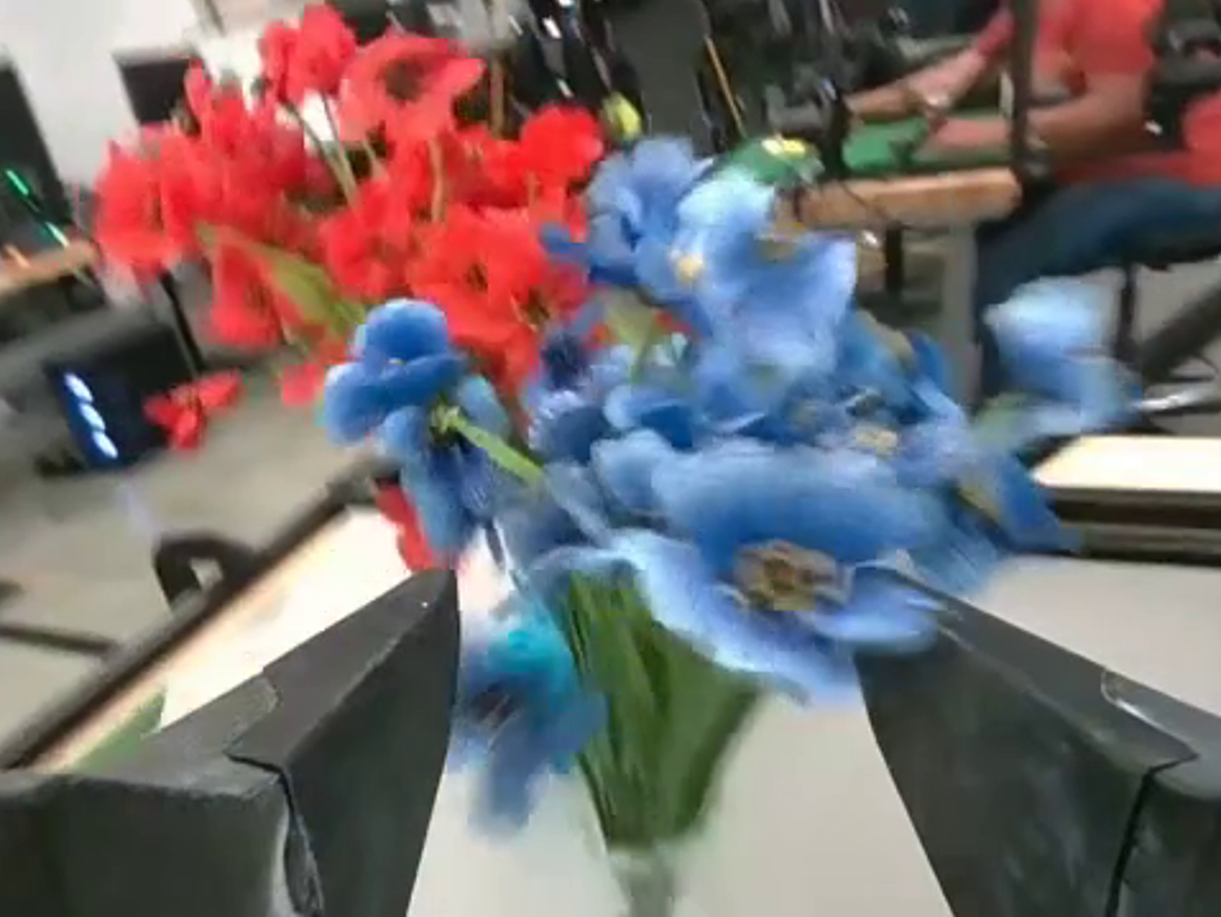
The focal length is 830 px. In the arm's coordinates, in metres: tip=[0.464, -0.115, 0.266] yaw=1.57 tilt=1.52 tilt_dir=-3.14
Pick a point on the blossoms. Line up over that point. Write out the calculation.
Blossoms: pixel (747, 484)
Going straight down, the gripper lands at: (654, 609)
Gap right in the image ≈ 0.014 m
Gap up in the image ≈ 0.003 m
Image right, in the arm's axes = (cos(yaw), sin(yaw)) = (cos(1.57), sin(1.57)) = (0.001, 1.000)
Image up, in the arm's axes = (-sin(yaw), cos(yaw)) = (-1.000, 0.001)
Move = gap right × image right + gap up × image up = 0.014 × (0.001, 1.000) + 0.003 × (-1.000, 0.001) = (-0.003, 0.014) m
Goal = tip + move = (0.464, -0.115) + (-0.003, 0.014) = (0.461, -0.101) m
Length of the move = √((-0.003)² + 0.014²) = 0.014 m
Already lined up (within 0.02 m)? 0.014 < 0.02, so yes
